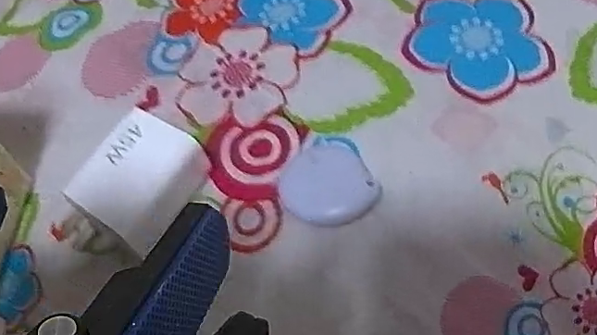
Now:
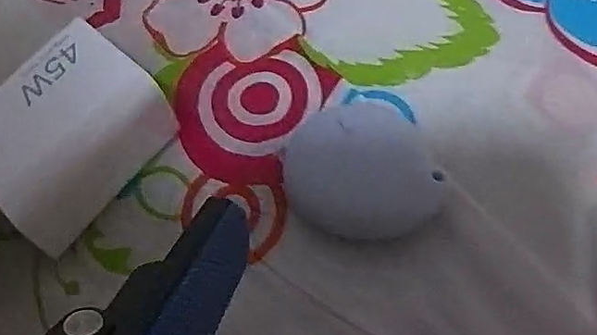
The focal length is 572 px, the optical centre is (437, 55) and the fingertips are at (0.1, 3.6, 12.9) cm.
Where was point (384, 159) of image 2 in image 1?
[341, 178]
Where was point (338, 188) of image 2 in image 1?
[313, 198]
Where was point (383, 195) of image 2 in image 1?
[340, 198]
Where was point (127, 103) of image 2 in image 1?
[180, 159]
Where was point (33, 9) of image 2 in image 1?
[95, 103]
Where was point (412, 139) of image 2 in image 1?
[357, 164]
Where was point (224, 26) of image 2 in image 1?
[232, 104]
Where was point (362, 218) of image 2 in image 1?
[328, 213]
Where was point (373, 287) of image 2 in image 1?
[338, 255]
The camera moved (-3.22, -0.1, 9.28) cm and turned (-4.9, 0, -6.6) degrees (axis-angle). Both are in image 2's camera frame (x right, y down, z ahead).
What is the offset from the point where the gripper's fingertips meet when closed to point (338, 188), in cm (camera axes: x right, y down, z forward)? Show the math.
In image 1: (313, 198)
Lens distortion: small
Without the rotation = (313, 198) rotated by (4.9, 0, 6.6) degrees = (302, 132)
Disparity in y = 132 - 188 = -56 px
Pixels from centre = 132 - 55 = 77 px
Depth = (focal length * move down - pixels from centre * move ahead) / disparity = (572 * (-0.1) - 77 * 9.28) / (-56) = (-57.2 - 714.56) / (-56) = -771.76 / (-56) = 13.8 cm
Right of the camera = (x - centre x) * depth / focal length = (338 - 437) * 13.8 / 572 = -2.4 cm
Down from the camera = (y - centre y) * depth / focal length = (188 - 55) * 13.8 / 572 = 3.2 cm
Offset = (right, down, depth) - fingertips = (-2.4, 3.2, 13.8) - (0.1, 3.6, 12.9) = (-2.5, -0.4, 0.9) cm
Between the fingers? maybe
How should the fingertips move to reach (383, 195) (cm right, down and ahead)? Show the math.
In image 1: (340, 198)
Lens distortion: small
Without the rotation = (340, 198) rotated by (4.9, 0, 6.6) degrees = (329, 135)
Disparity in y = 135 - 195 = -60 px
Pixels from centre = 135 - 55 = 80 px
Depth = (focal length * move down - pixels from centre * move ahead) / disparity = (572 * (-0.1) - 80 * 9.28) / (-60) = (-57.2 - 742.4) / (-60) = -799.6 / (-60) = 13.3 cm
Right of the camera = (x - centre x) * depth / focal length = (383 - 437) * 13.3 / 572 = -1.3 cm
Down from the camera = (y - centre y) * depth / focal length = (195 - 55) * 13.3 / 572 = 3.3 cm
Offset = (right, down, depth) - fingertips = (-1.3, 3.3, 13.3) - (0.1, 3.6, 12.9) = (-1.4, -0.3, 0.4) cm
Between the fingers? yes
